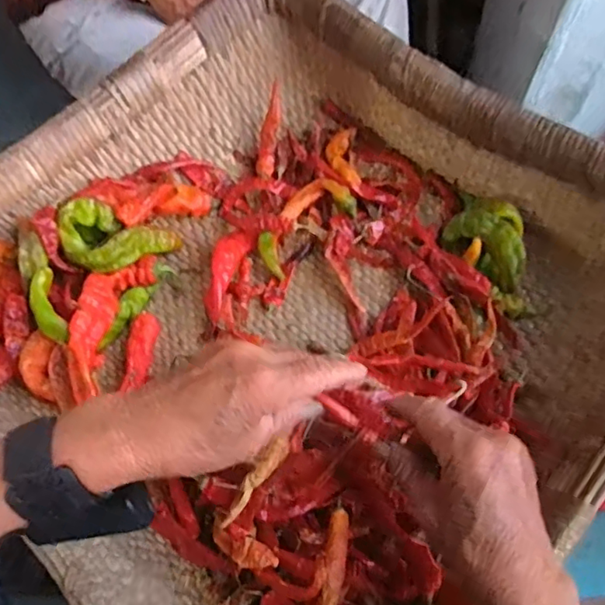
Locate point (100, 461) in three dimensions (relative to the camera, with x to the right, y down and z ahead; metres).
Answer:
(-0.102, 0.082, 0.271)

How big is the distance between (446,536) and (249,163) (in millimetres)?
510

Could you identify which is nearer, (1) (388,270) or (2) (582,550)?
(1) (388,270)

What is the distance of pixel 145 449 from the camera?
28.1cm

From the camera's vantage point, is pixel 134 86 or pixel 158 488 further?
pixel 134 86

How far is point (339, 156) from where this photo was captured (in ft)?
2.22

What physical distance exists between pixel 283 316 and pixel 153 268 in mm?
137

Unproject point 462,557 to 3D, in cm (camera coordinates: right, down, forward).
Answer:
(8.7, 14.1, 28.7)

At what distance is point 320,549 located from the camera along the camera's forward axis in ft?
1.19

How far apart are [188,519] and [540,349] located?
35.5 cm

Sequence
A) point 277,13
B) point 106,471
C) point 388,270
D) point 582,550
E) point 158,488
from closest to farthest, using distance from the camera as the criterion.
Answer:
point 106,471, point 158,488, point 388,270, point 277,13, point 582,550

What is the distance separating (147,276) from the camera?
572 millimetres

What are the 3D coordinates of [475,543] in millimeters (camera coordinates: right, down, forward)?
(94, 132, 286)

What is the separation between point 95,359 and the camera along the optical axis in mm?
510

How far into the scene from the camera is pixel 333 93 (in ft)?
2.40

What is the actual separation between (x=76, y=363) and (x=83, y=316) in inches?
1.81

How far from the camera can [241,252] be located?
594 mm

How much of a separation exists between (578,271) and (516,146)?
0.465ft

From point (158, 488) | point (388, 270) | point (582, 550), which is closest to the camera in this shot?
point (158, 488)

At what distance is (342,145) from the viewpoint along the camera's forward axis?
2.236 ft

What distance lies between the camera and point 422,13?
1.29 meters

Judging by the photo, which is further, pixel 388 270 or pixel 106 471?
pixel 388 270

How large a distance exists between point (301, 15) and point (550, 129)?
294 mm
